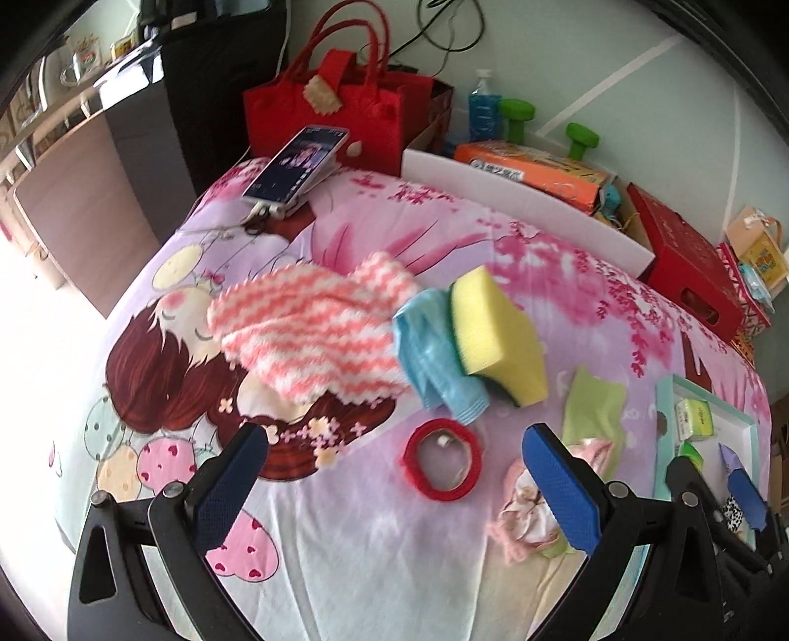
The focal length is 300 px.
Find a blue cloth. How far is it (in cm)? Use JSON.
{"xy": [437, 363], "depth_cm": 18.9}
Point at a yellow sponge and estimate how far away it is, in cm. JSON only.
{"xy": [496, 338], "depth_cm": 16.6}
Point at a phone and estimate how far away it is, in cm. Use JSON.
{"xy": [296, 165], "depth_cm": 32.5}
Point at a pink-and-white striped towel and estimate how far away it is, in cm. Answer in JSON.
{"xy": [311, 328], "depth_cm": 24.0}
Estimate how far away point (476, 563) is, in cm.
16.5
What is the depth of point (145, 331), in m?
0.216
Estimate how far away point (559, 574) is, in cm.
15.6
